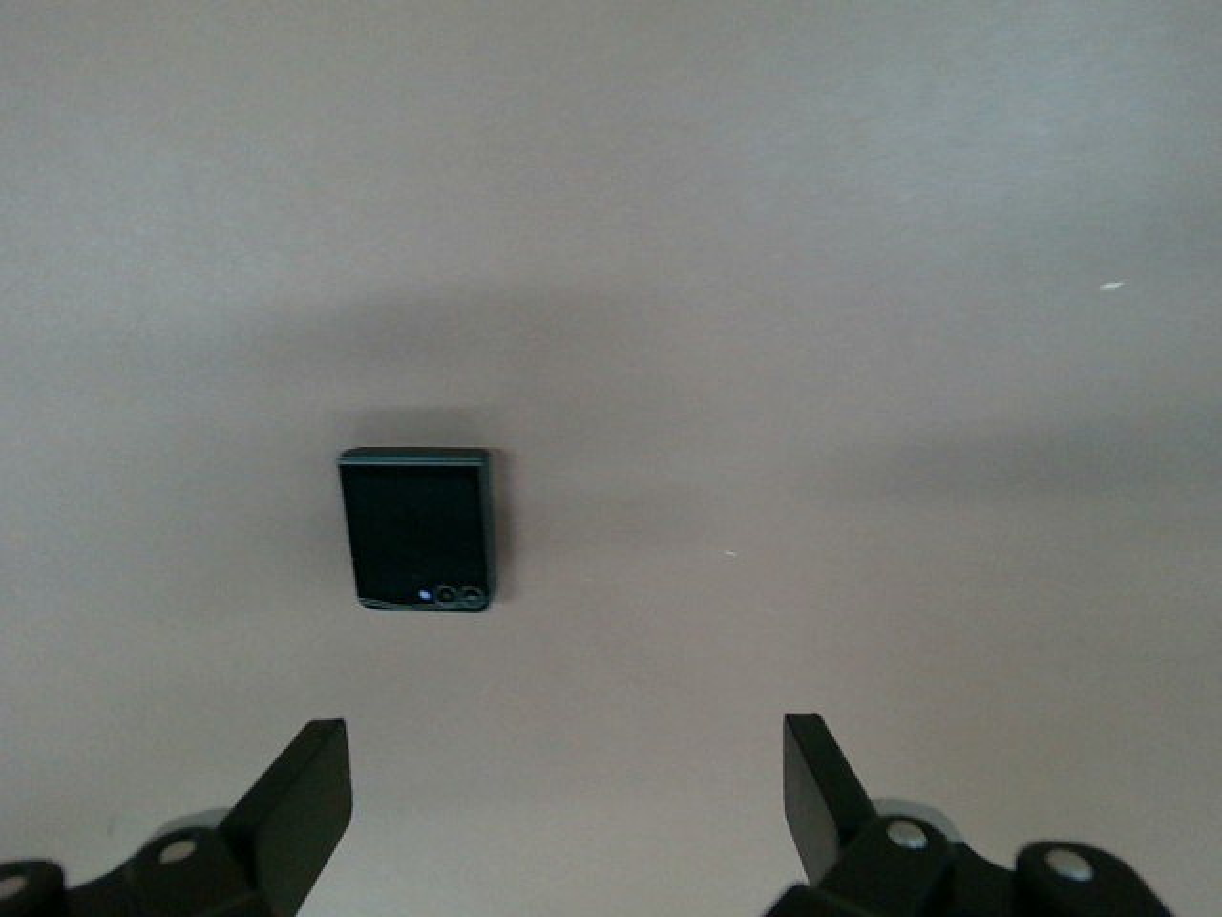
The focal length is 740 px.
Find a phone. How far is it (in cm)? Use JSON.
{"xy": [419, 528], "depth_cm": 36.3}
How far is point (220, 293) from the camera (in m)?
0.349
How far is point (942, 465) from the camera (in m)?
0.352
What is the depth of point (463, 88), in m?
0.316
